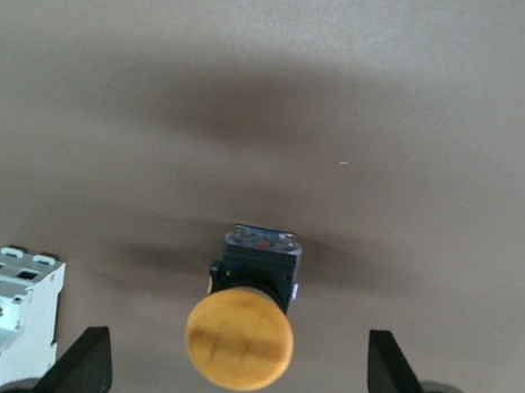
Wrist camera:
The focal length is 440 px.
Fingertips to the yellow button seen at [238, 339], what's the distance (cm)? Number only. 1.2
